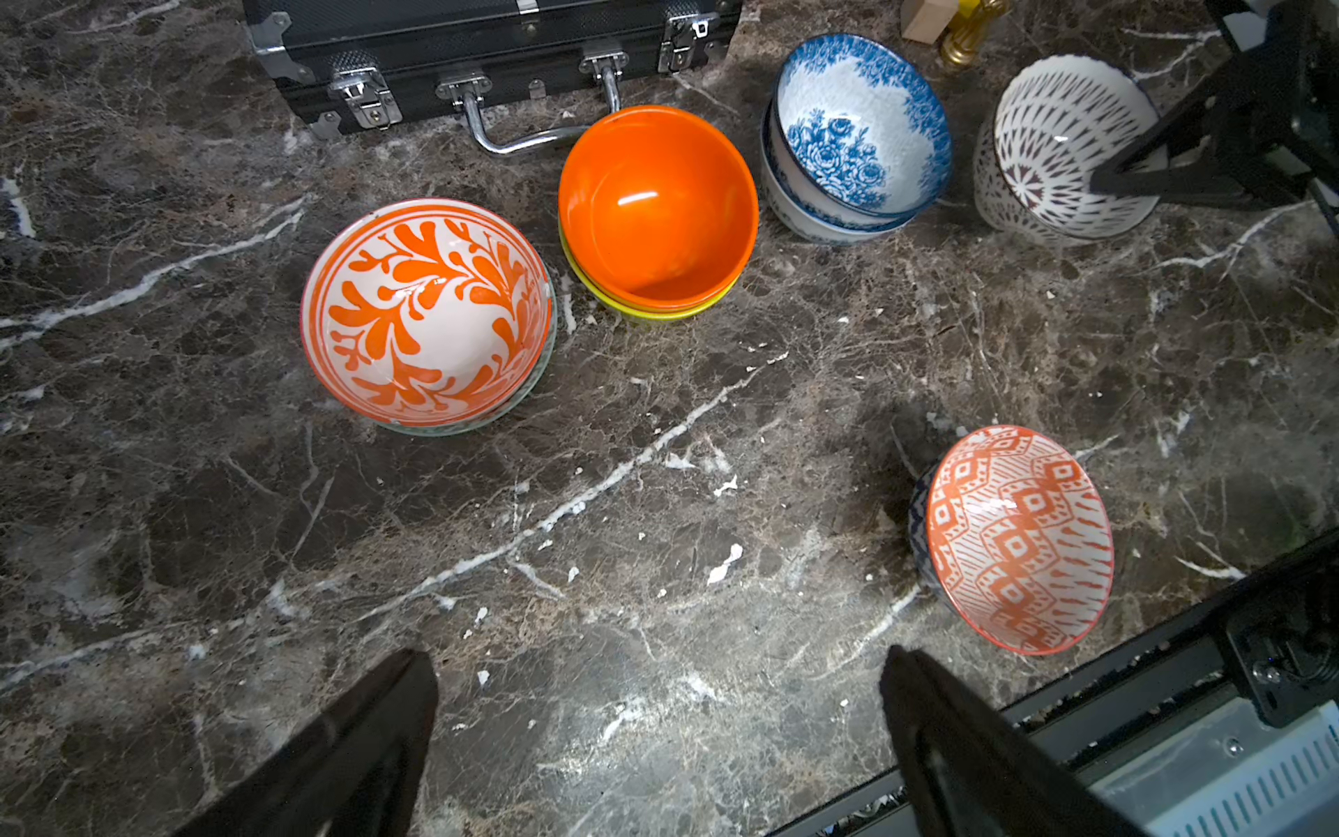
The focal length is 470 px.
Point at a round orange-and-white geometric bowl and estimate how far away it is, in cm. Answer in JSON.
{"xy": [429, 289], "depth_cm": 26.8}
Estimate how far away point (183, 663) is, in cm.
24.2
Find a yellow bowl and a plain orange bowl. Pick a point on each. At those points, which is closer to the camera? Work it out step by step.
Yellow bowl: at (625, 309), depth ≈ 25.8 cm
Plain orange bowl: at (657, 193), depth ≈ 29.2 cm
Comparison: 25.8 < 29.2
Closer: yellow bowl
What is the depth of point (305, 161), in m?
0.303
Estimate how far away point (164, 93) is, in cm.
29.8
